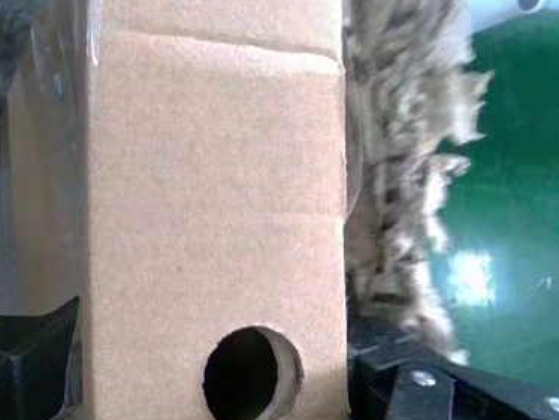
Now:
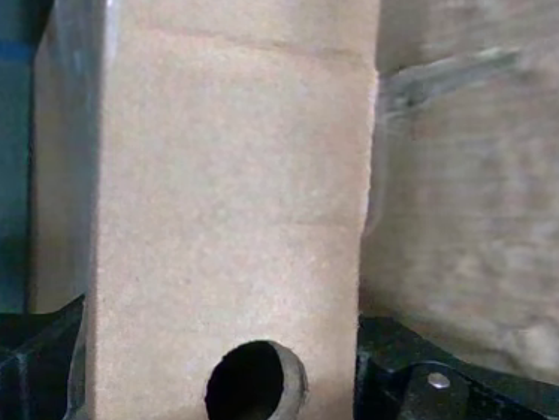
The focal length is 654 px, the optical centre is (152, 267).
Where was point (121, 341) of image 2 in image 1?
moved
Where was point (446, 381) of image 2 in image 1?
on the gripper
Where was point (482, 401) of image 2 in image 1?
on the gripper
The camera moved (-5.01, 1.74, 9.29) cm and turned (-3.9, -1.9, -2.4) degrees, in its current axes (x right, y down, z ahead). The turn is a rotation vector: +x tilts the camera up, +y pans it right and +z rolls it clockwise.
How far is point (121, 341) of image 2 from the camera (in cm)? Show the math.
Same point in image 1: it moved, so can't triangulate
Depth ≈ 11.2 cm
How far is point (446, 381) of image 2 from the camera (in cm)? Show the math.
Same point in image 1: it moves with the camera, so can't triangulate
Depth ≈ 11.2 cm
